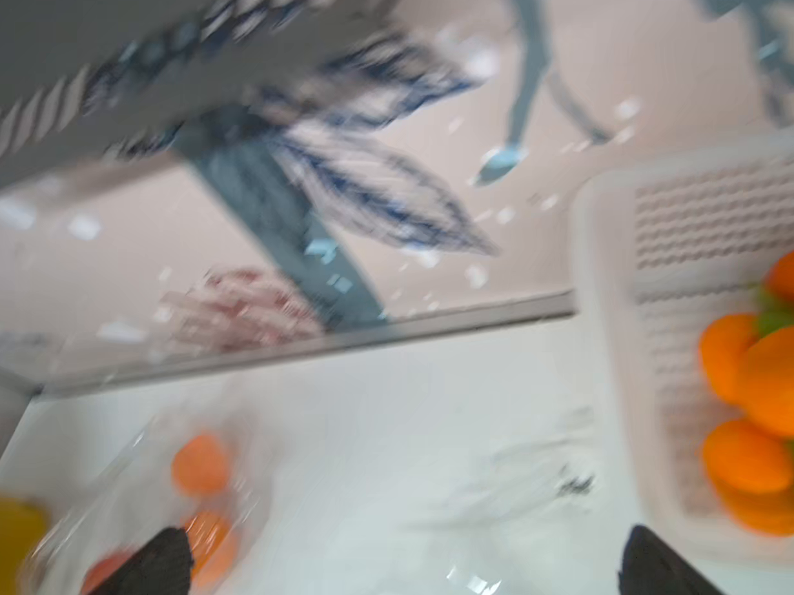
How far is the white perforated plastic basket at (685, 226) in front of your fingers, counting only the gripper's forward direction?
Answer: 276 mm
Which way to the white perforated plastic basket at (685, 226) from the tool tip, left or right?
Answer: right
